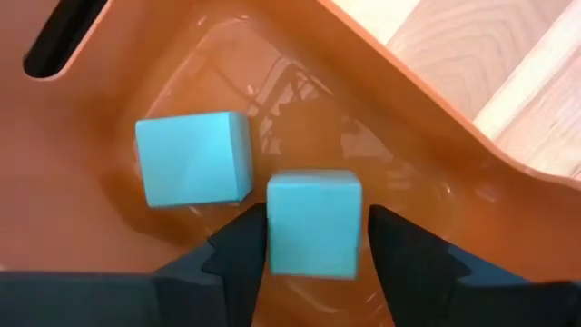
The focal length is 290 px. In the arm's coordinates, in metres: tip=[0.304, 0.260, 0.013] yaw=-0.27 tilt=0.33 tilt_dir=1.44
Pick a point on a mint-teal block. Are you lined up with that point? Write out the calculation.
Mint-teal block: pixel (313, 222)
Spot straight below the gripper: (320, 217)
Gap right in the picture ≈ -0.002 m
Gap up in the picture ≈ 0.000 m
Picture right, in the arm's axes = (cos(yaw), sin(yaw)) = (cos(-0.27), sin(-0.27)) = (0.964, -0.267)
Picture up, in the arm's axes = (-sin(yaw), cos(yaw)) = (0.267, 0.964)
Move = gap right × picture right + gap up × picture up = -0.002 × (0.964, -0.267) + 0.000 × (0.267, 0.964) = (-0.002, 0.001) m
Target = tip + move = (0.304, 0.260) + (-0.002, 0.001) = (0.302, 0.261) m
Length of the move = √((-0.002)² + 0.001²) = 0.002 m
Lined up (within 0.02 m)? 0.002 < 0.02, so yes
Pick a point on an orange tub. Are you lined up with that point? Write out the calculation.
Orange tub: pixel (109, 82)
Spot straight below the gripper: (320, 217)
Gap right in the picture ≈ -0.078 m
Gap up in the picture ≈ 0.051 m
Picture right, in the arm's axes = (cos(yaw), sin(yaw)) = (cos(-0.27), sin(-0.27)) = (0.964, -0.267)
Picture up, in the arm's axes = (-sin(yaw), cos(yaw)) = (0.267, 0.964)
Move = gap right × picture right + gap up × picture up = -0.078 × (0.964, -0.267) + 0.051 × (0.267, 0.964) = (-0.062, 0.070) m
Target = tip + move = (0.304, 0.260) + (-0.062, 0.070) = (0.242, 0.330) m
Length of the move = √((-0.062)² + 0.070²) = 0.094 m
Lined up (within 0.02 m)? 0.094 ≥ 0.02, so no
